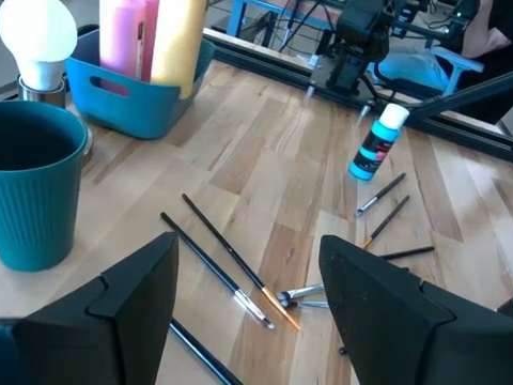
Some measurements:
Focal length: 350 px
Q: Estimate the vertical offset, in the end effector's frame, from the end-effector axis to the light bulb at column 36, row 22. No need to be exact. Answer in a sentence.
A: The TCP, moving up or down in the gripper's frame to center on the light bulb at column 36, row 22, needs to go 9 cm up.
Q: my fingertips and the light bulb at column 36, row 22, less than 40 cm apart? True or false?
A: True
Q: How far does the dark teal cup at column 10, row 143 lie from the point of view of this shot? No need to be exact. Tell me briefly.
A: 25 cm from the camera.
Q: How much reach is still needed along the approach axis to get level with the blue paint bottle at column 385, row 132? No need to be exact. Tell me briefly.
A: Estimated 33 cm.
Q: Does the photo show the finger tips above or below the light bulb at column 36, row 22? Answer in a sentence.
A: The finger tips appear below the light bulb at column 36, row 22 in the photo.
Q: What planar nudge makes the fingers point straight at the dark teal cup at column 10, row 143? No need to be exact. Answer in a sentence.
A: 16 cm to the left and 1 cm up should do it.
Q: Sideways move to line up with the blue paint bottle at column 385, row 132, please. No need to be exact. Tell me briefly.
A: Approximately 19 cm to the right.
